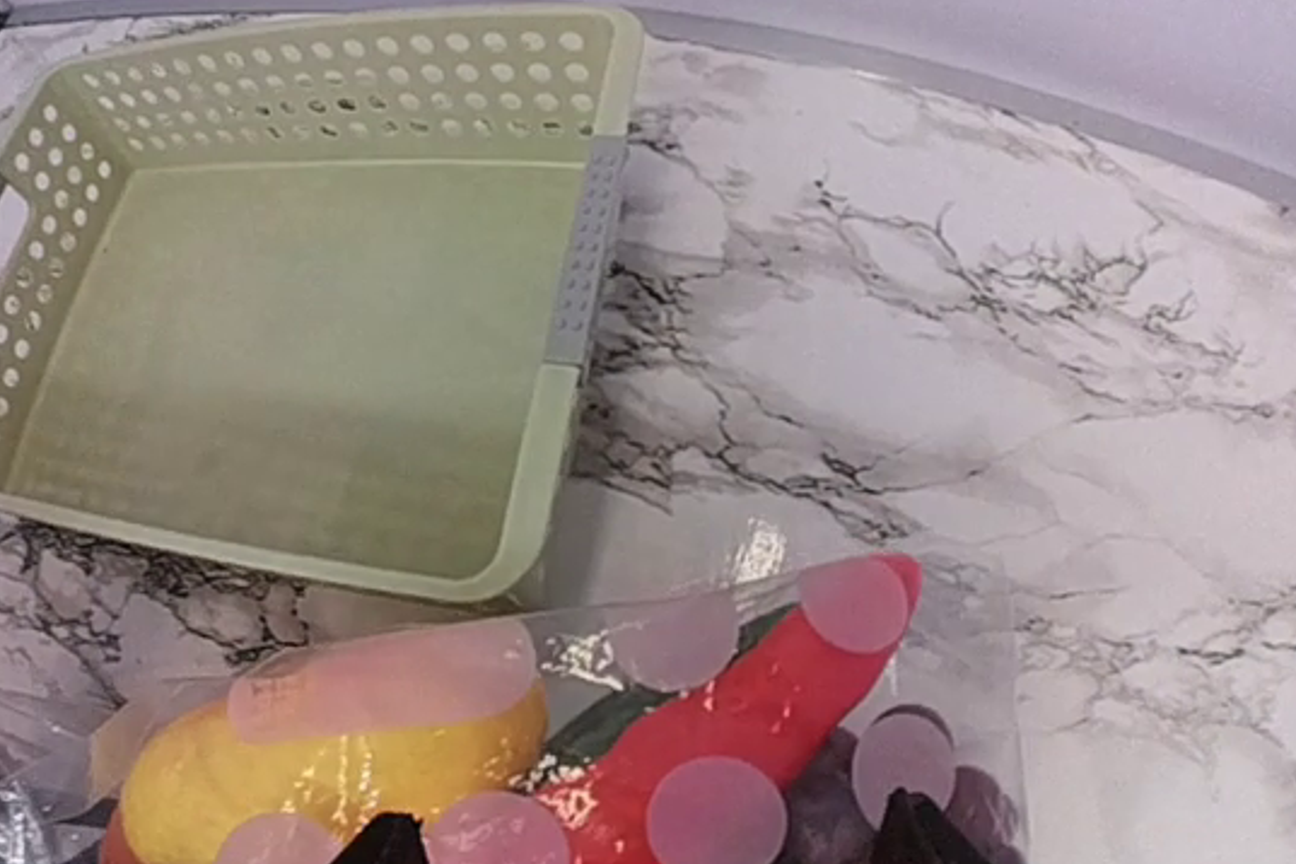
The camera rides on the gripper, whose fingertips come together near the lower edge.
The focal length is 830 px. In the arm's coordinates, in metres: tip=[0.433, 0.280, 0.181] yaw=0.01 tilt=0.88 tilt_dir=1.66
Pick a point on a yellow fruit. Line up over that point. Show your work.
Yellow fruit: pixel (199, 780)
Going straight down, the gripper lands at: (672, 822)
Offset right in the image ≈ -0.097 m
Offset up in the image ≈ 0.001 m
Image right, in the arm's axes = (cos(yaw), sin(yaw)) = (cos(0.01), sin(0.01)) = (1.000, 0.010)
Image up, in the arm's axes = (-sin(yaw), cos(yaw)) = (-0.010, 1.000)
Move = offset right * image right + offset up * image up = -0.097 * (1.000, 0.010) + 0.001 * (-0.010, 1.000) = (-0.097, 0.000) m
Target = tip + move = (0.433, 0.280) + (-0.097, 0.000) = (0.336, 0.280) m
Distance to move = sqrt((-0.097)^2 + 0.000^2) = 0.097 m
Lined up already (within 0.02 m)? 0.097 >= 0.02, so no
